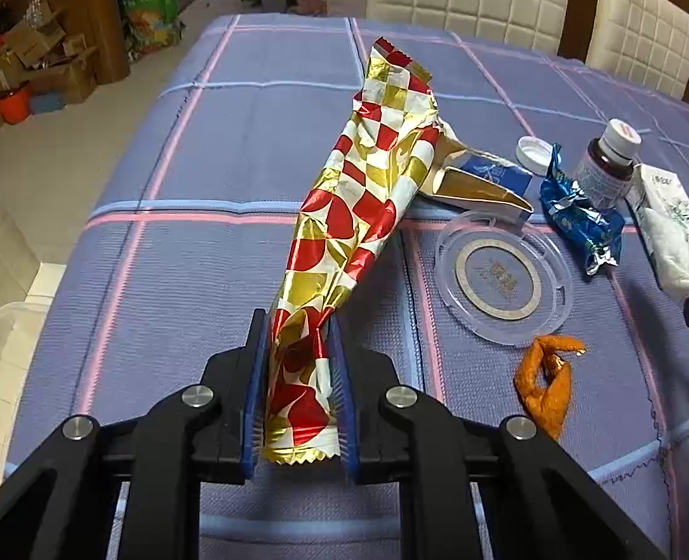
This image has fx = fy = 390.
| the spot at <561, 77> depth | 44.0 centimeters |
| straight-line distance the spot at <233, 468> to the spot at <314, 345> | 5.8 centimeters |
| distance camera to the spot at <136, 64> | 189.5 centimeters |
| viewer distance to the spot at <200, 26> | 229.1 centimeters |
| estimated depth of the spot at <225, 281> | 19.6 centimeters |
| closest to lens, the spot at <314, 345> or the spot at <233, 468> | The spot at <233, 468> |
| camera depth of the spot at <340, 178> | 16.0 centimeters |
